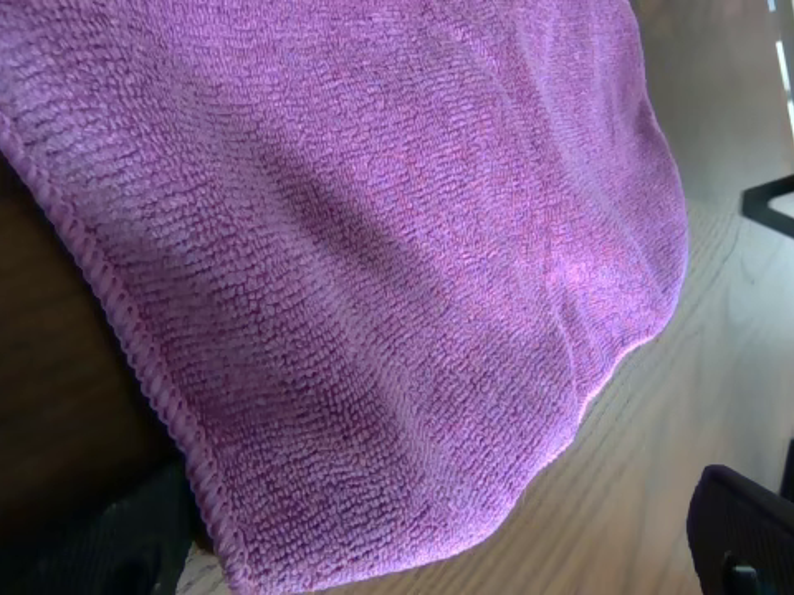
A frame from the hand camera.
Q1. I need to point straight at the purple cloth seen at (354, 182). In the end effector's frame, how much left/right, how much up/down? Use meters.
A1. Move 0.020 m to the left and 0.040 m up.

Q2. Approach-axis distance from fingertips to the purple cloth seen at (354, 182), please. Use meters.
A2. 0.060 m more.

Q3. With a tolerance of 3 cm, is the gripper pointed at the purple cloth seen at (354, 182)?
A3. no

